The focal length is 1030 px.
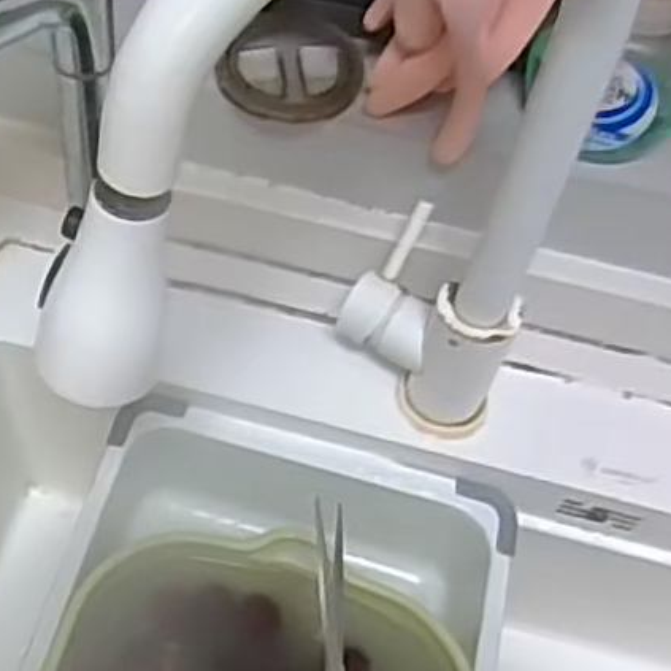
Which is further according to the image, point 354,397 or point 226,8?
point 354,397

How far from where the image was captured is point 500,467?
2.028 ft

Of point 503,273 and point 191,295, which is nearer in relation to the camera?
point 503,273

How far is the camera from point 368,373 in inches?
25.03

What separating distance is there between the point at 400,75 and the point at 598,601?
1.455ft

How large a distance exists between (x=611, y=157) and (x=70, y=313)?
0.350 meters

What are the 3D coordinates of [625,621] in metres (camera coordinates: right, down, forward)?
(0.217, 0.216, 0.800)

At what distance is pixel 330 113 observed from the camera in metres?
0.588

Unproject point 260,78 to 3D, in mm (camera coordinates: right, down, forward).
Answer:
(-43, -146, 597)

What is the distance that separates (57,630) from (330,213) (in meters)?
0.297

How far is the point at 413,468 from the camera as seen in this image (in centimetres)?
63.4

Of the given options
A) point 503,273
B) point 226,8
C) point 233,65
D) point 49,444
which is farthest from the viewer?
point 49,444

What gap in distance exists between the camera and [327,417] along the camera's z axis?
2.090 feet

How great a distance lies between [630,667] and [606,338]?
0.272 meters

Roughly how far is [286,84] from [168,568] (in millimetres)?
281

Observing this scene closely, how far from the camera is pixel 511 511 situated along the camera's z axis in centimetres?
62.6

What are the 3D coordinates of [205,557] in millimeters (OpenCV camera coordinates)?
(-74, 127, 581)

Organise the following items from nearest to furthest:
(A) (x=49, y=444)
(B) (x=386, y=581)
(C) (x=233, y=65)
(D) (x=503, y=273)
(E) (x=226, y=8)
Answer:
(E) (x=226, y=8) → (D) (x=503, y=273) → (C) (x=233, y=65) → (B) (x=386, y=581) → (A) (x=49, y=444)

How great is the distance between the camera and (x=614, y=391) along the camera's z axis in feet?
2.144

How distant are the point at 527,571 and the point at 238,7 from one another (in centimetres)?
60.6

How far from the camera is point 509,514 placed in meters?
0.626

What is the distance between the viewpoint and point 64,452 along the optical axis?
77.4cm
